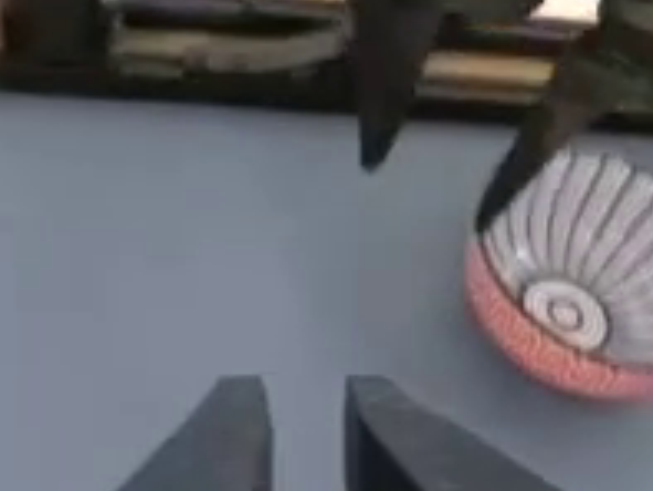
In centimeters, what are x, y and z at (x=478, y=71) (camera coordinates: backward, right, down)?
(-56.8, 7.7, -9.0)

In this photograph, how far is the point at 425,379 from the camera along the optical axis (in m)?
0.467

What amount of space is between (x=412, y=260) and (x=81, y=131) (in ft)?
0.544

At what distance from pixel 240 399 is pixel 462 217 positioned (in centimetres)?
43.3

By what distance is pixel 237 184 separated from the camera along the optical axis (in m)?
0.503

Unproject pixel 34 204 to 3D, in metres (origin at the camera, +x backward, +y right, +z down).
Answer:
(-0.466, -0.130, -0.018)

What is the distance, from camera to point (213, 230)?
484mm

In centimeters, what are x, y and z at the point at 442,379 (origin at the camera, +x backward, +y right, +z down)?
(-47.0, 4.8, 5.7)

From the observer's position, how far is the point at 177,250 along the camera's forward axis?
18.58 inches

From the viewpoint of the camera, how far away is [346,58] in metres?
0.536

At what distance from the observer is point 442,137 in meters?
0.554

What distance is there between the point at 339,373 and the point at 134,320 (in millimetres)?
90

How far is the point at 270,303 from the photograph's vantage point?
46.9 centimetres

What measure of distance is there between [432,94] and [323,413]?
18.7cm

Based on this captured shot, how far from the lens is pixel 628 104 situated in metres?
0.325

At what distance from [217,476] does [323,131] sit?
0.462 m

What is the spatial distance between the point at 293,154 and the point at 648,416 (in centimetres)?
20.0

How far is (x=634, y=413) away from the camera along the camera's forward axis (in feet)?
1.600
